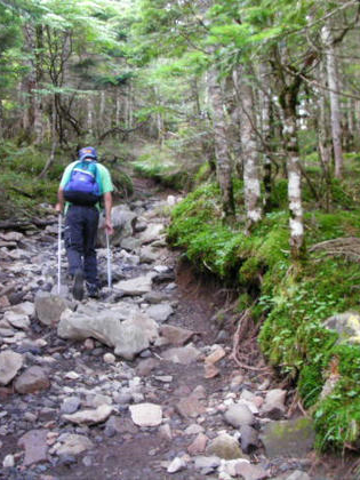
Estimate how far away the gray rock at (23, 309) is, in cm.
698.4
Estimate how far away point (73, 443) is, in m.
3.953
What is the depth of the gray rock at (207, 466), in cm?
358.4
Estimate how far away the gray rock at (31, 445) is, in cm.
391.8
